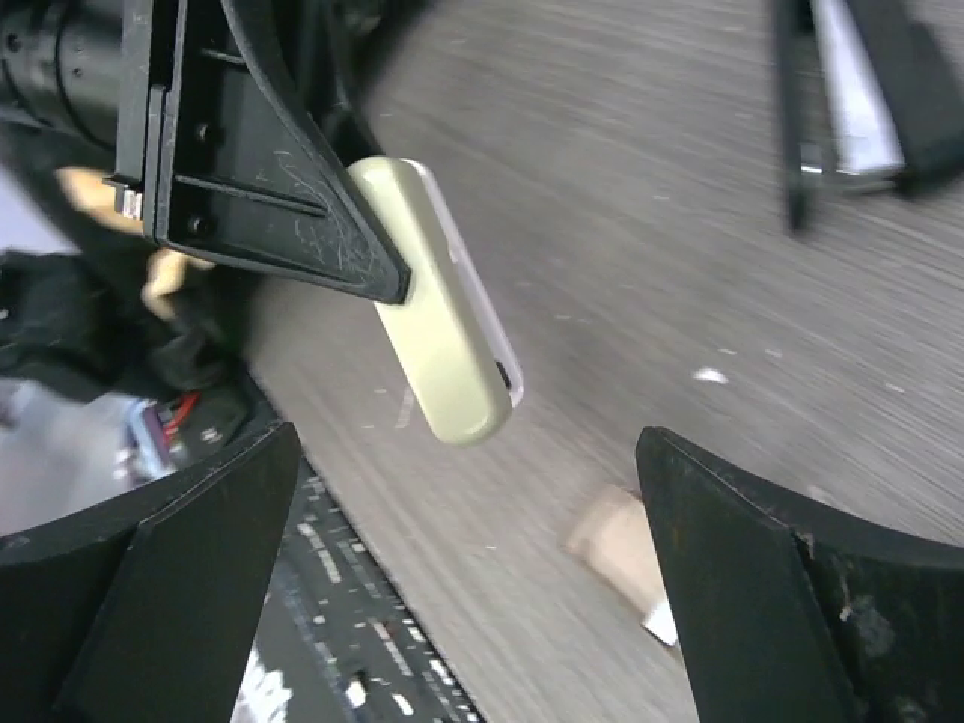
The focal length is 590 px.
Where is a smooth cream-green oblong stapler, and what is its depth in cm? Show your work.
Pixel: (460, 365)
Edges: (366, 158), (491, 434)
Apparent span = √((491 - 366)² + (434 - 158)²) = 303 px
Physical span ≈ 10.1 cm
Depth = focal length × physical span / apparent span = 590 × 10.1 / 303 = 19.7 cm
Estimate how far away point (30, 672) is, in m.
0.063
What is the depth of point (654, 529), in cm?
13.7
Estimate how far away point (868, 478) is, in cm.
22.1
